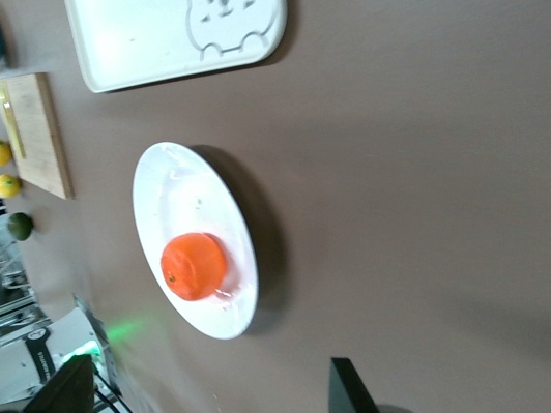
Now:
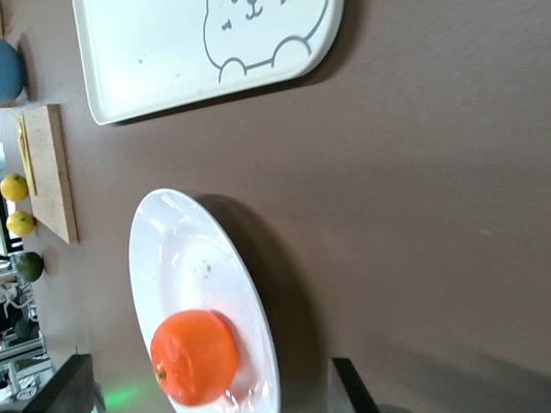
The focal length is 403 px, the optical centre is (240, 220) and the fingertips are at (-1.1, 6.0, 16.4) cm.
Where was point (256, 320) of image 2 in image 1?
[239, 234]
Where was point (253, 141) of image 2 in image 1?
[229, 104]
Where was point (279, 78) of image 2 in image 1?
[246, 61]
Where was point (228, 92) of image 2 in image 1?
[208, 69]
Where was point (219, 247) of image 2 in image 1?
[209, 184]
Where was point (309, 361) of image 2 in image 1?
[277, 259]
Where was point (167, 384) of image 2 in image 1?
[176, 285]
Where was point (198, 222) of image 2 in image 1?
[192, 166]
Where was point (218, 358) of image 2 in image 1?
[211, 264]
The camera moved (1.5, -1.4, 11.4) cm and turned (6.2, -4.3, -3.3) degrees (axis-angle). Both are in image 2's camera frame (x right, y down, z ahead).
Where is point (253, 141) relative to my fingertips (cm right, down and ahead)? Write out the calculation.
In image 1: (229, 104)
Lens distortion: small, but the shift is too small to rely on once the turn is undone
Depth: about 26.5 cm
Right of the camera = (x - centre x) * depth / focal length = (253 - 240) * 26.5 / 403 = 0.9 cm
Down from the camera = (y - centre y) * depth / focal length = (141 - 220) * 26.5 / 403 = -5.2 cm
Offset = (right, down, depth) - fingertips = (0.9, -5.2, 26.5) - (-1.1, 6.0, 16.4) = (2.0, -11.2, 10.1) cm
Is that point where the fingertips would close? no
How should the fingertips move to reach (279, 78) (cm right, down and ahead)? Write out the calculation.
In image 1: (246, 61)
Lens distortion: small
Corrected for the turn = (246, 61) rotated by (-6.2, 4.3, 3.3) degrees = (283, 110)
Parallax in y = 110 - 78 = 32 px
Pixels from centre = 110 - 220 = -110 px
Depth = (focal length * move down - pixels from centre * move ahead) / parallax = (403 * (-1.4) - (-110) * 11.4) / 32 = (-564.2 - (-1254)) / 32 = 689.8 / 32 = 21.6 cm
Right of the camera = (x - centre x) * depth / focal length = (279 - 240) * 21.6 / 403 = 2.1 cm
Down from the camera = (y - centre y) * depth / focal length = (78 - 220) * 21.6 / 403 = -7.6 cm
Offset = (right, down, depth) - fingertips = (2.1, -7.6, 21.6) - (-1.1, 6.0, 16.4) = (3.2, -13.6, 5.2) cm
Is that point where the fingertips would close? no
